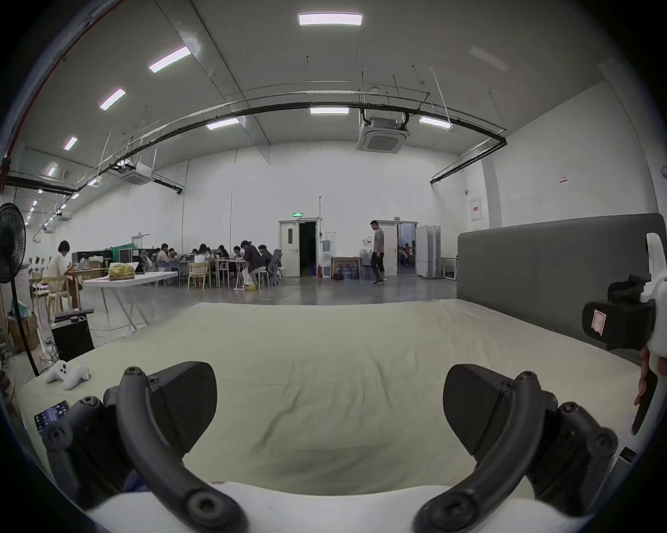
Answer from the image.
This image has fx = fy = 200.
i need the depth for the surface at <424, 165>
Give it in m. 7.254 m.
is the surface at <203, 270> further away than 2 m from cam Yes.
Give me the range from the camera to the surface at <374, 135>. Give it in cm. 362.2 cm.
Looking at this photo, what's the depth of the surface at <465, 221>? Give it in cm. 747.4 cm.
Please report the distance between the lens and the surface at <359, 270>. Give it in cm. 679.5 cm.
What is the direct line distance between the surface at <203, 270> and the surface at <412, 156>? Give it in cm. 853.2 cm.
